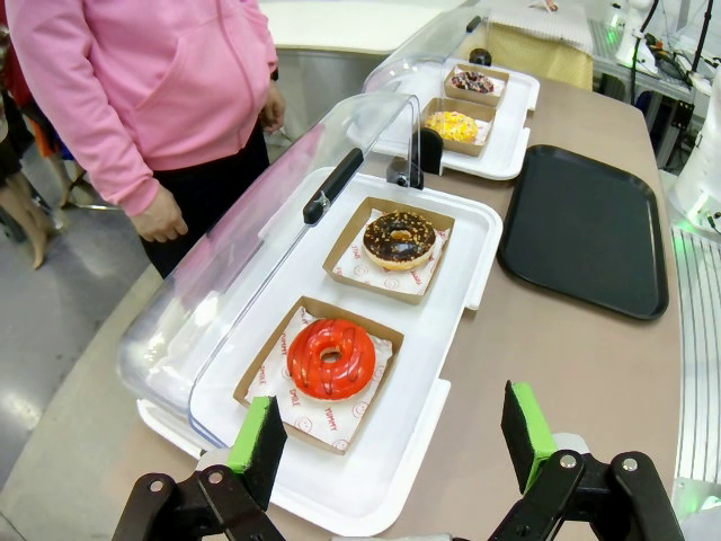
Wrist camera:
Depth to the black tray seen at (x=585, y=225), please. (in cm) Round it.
57 cm.
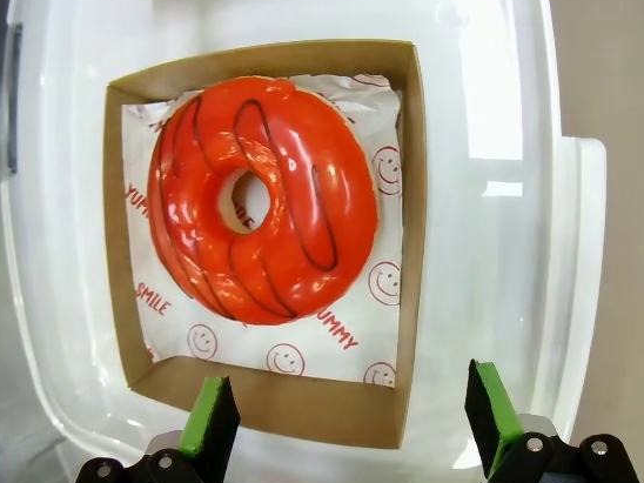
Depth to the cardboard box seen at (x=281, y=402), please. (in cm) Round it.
18 cm.
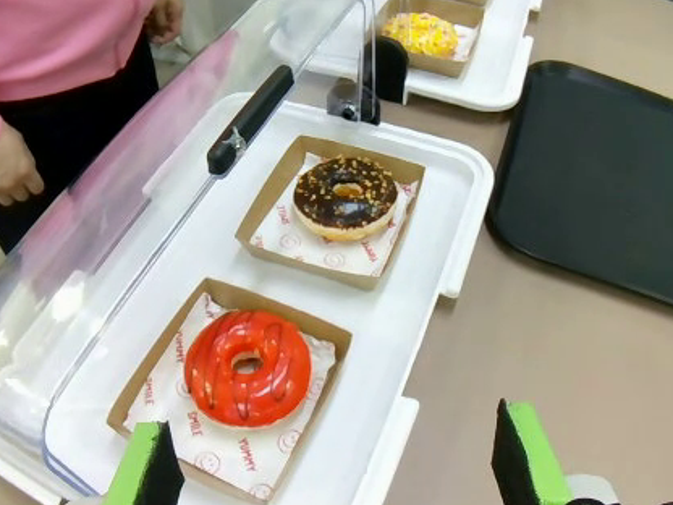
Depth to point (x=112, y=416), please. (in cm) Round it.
39 cm.
